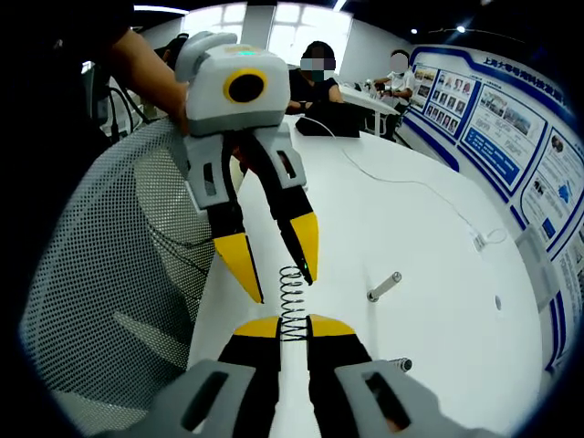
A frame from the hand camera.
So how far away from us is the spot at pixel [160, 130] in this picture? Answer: 16.1 cm
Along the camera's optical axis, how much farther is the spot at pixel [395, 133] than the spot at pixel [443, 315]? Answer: 342.6 cm
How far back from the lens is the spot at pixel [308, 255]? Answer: 12.9 cm
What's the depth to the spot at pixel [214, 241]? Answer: 11.6 cm
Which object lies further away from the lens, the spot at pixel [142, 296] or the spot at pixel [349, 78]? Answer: the spot at pixel [349, 78]
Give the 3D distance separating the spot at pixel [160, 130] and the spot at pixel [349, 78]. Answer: 467.2 cm
